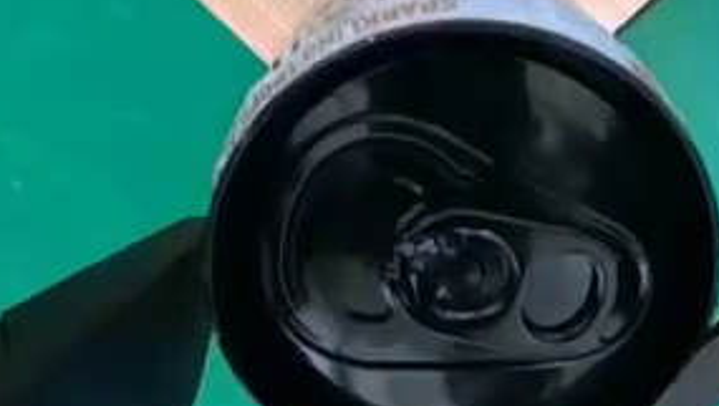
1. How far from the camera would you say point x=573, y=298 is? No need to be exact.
9 centimeters
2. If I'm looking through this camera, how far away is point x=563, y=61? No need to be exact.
9 centimeters
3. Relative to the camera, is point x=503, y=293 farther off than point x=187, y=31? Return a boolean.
False
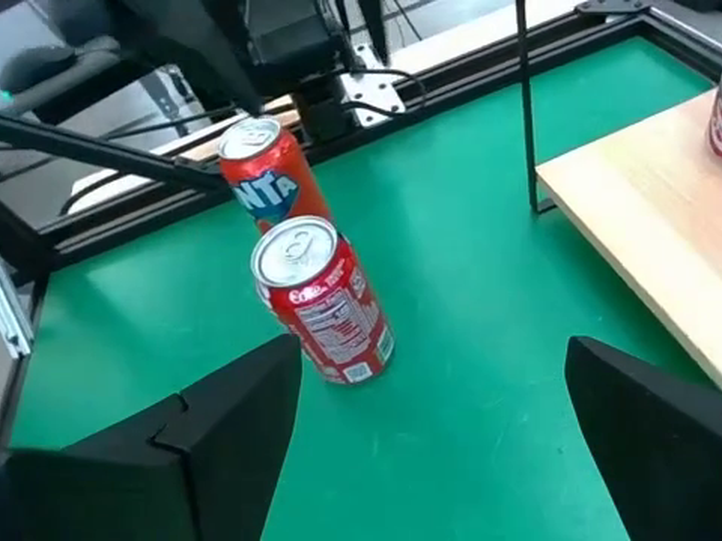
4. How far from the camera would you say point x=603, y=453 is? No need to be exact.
9 centimeters
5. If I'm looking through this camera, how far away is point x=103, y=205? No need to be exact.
58 centimeters
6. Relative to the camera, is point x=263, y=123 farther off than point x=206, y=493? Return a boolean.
True
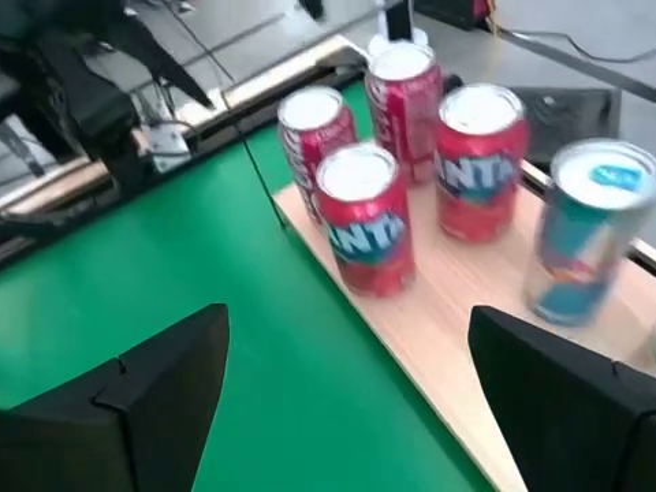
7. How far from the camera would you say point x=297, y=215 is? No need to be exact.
46 centimeters
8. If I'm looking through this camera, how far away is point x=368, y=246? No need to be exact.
32 centimeters
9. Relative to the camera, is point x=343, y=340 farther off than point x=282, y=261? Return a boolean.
False
